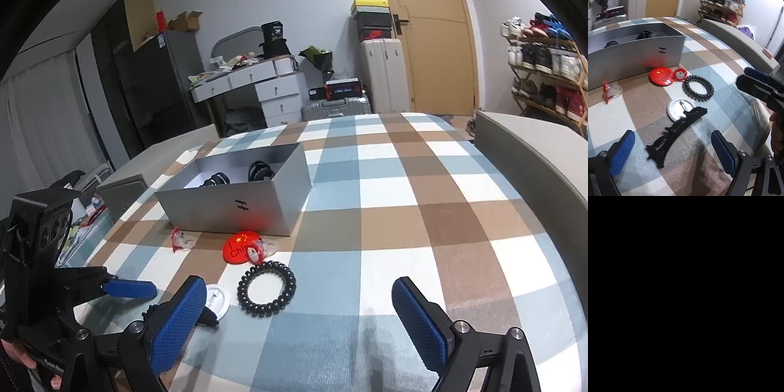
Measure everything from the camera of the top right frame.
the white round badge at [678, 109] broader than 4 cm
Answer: no
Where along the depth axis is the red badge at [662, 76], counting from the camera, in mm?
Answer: Around 170 mm.
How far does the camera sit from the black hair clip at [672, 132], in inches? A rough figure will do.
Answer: The camera is 5 in from the black hair clip at [672, 132].
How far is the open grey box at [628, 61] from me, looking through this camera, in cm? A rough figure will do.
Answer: Roughly 14 cm.
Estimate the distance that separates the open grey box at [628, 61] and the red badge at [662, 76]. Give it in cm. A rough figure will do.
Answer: Looks like 6 cm.
